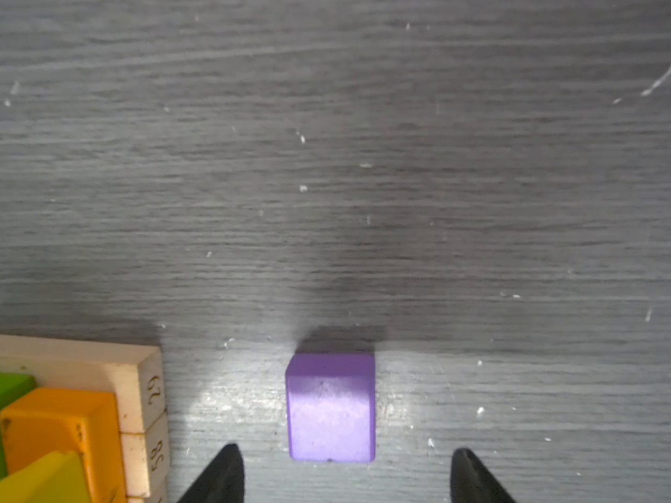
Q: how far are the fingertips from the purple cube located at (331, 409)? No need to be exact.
2 cm
